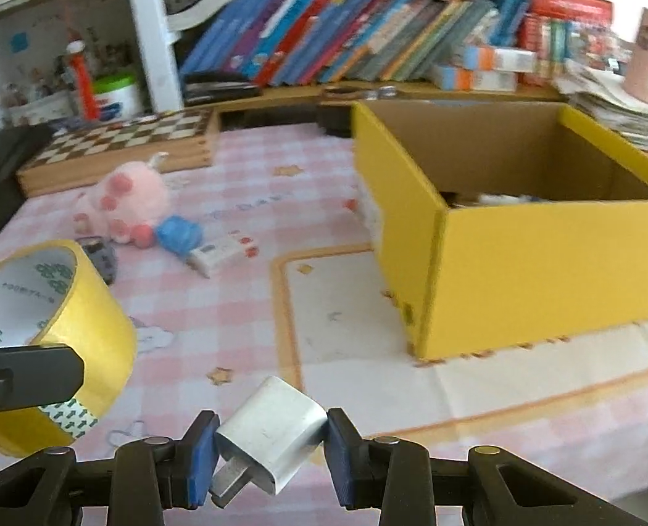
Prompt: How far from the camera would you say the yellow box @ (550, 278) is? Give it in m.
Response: 0.277 metres

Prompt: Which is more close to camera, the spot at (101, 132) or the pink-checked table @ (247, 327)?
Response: the pink-checked table @ (247, 327)

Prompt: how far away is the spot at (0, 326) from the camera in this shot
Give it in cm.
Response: 16.8 centimetres

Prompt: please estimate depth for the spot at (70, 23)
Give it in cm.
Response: 79.0 centimetres

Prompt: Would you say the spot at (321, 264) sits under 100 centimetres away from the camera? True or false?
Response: true

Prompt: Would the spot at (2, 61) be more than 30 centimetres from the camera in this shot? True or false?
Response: true

